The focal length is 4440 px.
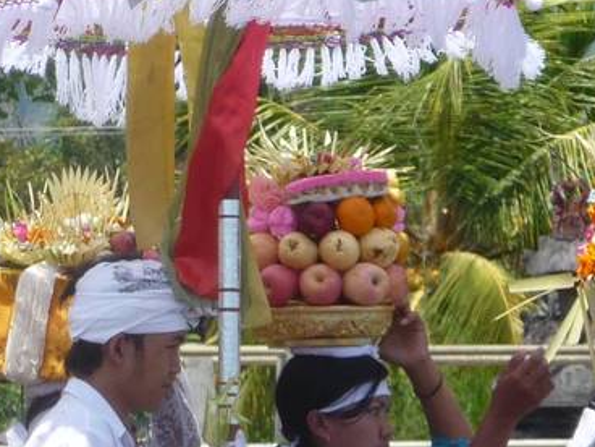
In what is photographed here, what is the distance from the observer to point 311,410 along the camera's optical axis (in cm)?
897

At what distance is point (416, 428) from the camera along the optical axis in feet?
87.0

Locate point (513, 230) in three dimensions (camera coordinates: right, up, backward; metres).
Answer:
(1.55, -0.05, -31.85)

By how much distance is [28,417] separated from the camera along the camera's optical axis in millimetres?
9101

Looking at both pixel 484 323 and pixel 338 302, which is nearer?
pixel 338 302

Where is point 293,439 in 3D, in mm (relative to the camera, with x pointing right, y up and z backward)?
(-8, -447, -9180)

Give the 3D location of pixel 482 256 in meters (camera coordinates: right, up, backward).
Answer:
(1.34, -0.24, -32.18)

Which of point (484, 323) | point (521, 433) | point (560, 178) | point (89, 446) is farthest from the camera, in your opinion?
point (484, 323)

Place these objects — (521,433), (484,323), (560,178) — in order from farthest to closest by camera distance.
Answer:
(484,323)
(521,433)
(560,178)

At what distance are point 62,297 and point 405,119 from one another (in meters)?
23.6

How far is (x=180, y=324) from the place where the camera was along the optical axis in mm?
8399

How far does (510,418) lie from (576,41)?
3169 cm

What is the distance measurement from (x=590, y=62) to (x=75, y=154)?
83.9 feet

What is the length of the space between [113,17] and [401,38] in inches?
65.4

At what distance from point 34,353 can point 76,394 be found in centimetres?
66

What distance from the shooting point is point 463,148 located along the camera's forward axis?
105 feet

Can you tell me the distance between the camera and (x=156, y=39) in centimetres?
937

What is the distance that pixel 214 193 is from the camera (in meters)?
8.58

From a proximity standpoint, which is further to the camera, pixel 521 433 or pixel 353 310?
pixel 521 433

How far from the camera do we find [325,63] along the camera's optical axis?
9.91m

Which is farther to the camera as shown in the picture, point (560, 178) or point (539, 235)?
point (539, 235)

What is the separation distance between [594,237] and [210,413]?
1.26 metres

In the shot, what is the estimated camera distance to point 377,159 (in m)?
9.68
